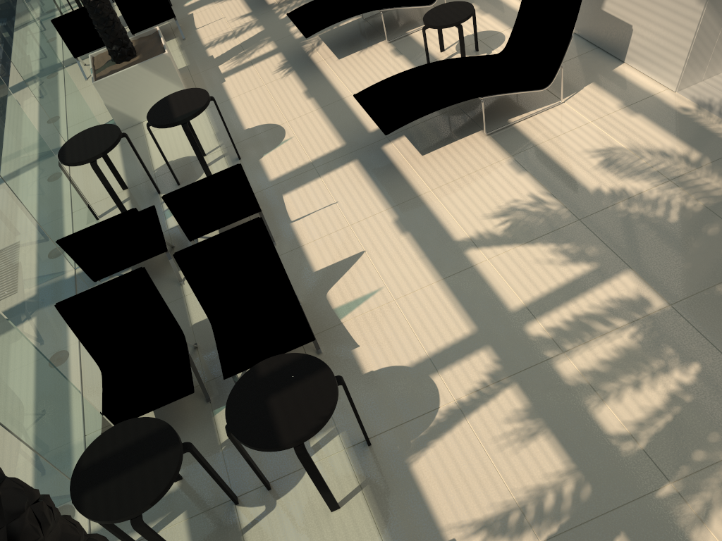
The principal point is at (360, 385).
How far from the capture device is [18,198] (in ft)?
18.4

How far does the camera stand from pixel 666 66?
18.7ft

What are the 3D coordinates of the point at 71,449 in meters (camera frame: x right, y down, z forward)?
(-1.93, 0.43, 4.10)

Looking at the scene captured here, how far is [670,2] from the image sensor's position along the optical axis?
18.0ft

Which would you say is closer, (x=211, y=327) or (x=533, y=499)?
(x=533, y=499)

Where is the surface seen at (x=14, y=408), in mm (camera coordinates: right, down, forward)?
(-2092, 146, 3710)

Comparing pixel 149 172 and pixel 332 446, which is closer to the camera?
pixel 332 446

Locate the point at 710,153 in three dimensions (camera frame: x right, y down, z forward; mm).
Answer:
(2895, -1915, 5094)

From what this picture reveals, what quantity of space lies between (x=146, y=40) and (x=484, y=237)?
5905 millimetres

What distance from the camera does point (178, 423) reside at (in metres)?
4.67

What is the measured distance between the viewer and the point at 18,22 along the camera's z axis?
7006mm

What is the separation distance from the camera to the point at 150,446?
3568mm

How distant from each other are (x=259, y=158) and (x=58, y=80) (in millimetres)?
2991

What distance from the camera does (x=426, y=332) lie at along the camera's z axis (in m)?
4.64

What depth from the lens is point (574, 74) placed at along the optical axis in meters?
6.29

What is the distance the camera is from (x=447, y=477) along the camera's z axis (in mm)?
3866

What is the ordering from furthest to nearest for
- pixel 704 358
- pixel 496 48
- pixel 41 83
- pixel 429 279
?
pixel 41 83 > pixel 496 48 > pixel 429 279 > pixel 704 358

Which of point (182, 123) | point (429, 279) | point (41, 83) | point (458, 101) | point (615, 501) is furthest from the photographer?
point (41, 83)

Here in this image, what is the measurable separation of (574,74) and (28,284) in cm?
559

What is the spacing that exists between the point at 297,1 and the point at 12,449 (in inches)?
329

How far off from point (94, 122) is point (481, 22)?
199 inches

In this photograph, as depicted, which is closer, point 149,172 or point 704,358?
point 704,358

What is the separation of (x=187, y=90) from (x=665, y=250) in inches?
194
